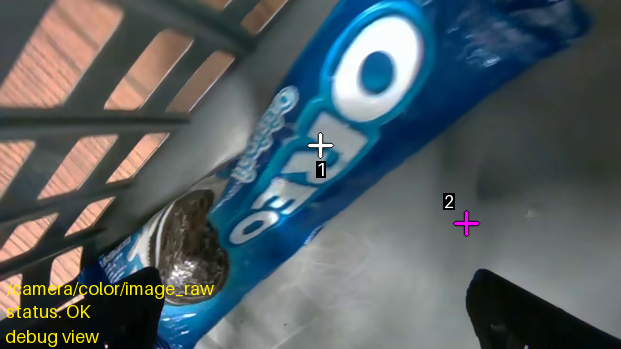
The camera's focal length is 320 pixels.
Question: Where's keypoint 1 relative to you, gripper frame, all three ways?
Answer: right: 0.3 cm, up: 3.9 cm, forward: 1.7 cm

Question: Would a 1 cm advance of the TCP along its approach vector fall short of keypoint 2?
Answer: yes

